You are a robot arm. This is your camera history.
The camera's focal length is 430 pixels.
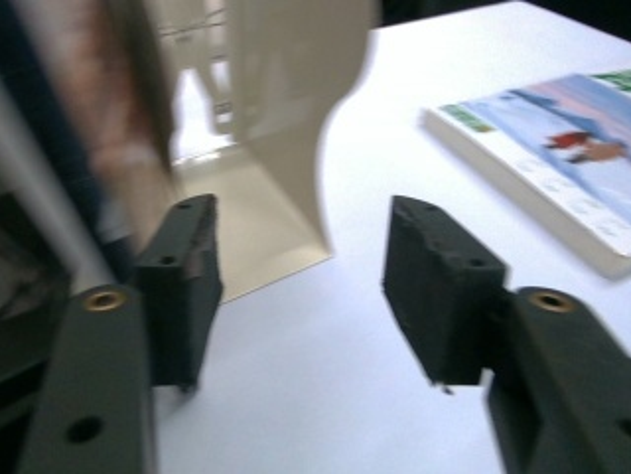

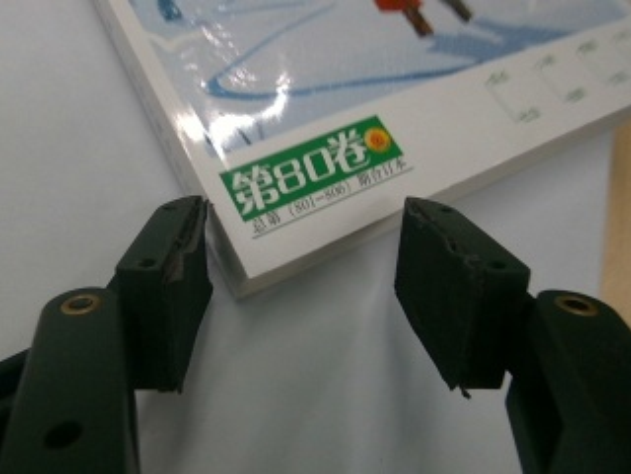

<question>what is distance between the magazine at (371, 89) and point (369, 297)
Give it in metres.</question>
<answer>0.058 m</answer>
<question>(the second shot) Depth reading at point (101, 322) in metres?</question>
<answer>0.062 m</answer>
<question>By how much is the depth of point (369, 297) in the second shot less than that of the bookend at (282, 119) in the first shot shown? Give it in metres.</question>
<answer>0.143 m</answer>
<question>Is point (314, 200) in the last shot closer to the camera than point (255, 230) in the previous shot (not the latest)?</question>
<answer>yes</answer>
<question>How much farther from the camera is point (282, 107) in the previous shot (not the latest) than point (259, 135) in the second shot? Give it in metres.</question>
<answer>0.155 m</answer>
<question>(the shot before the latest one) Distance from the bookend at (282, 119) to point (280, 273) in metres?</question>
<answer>0.095 m</answer>
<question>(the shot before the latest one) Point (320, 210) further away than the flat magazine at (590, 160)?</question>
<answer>no</answer>
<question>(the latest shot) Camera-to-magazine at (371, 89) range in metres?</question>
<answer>0.121 m</answer>
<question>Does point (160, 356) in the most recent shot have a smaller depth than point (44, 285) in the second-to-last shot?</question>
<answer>yes</answer>
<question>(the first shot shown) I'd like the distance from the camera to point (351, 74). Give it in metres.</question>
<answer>0.194 m</answer>
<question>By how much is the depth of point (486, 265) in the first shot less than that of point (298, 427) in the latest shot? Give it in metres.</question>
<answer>0.022 m</answer>
